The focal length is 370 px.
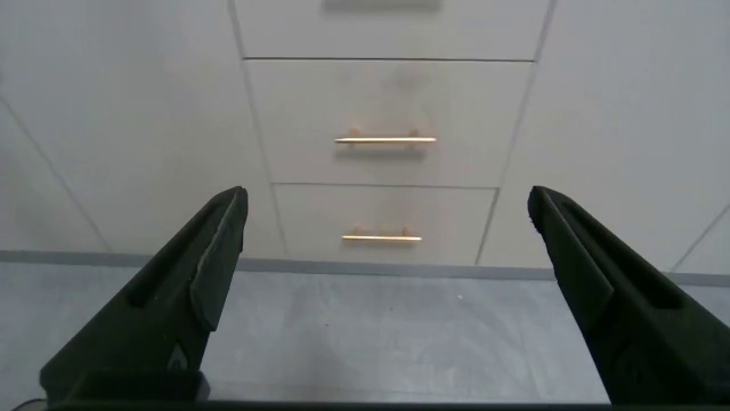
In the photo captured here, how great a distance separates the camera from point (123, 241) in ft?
2.848

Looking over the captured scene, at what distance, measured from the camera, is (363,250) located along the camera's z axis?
2.765ft

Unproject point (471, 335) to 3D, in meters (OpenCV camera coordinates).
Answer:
(0.222, 0.270, 0.770)

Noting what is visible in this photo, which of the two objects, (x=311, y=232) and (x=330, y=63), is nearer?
(x=330, y=63)

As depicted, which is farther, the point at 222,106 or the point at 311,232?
the point at 311,232

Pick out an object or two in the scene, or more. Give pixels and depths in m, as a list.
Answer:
- drawers (388, 120): 0.590 m

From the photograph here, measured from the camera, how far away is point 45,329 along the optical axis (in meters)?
0.805

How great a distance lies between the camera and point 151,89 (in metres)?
0.576

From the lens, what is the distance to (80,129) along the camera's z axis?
0.641 metres

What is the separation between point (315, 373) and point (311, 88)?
0.530m

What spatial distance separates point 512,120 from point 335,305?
1.721 feet

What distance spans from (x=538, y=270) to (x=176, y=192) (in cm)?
79.8

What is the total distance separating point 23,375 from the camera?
734 mm

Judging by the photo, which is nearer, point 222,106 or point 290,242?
point 222,106

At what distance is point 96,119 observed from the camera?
623 millimetres

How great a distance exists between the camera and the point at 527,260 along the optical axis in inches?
32.84

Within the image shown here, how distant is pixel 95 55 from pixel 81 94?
86 millimetres

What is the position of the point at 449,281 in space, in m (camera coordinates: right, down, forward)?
(0.199, 0.179, 0.869)
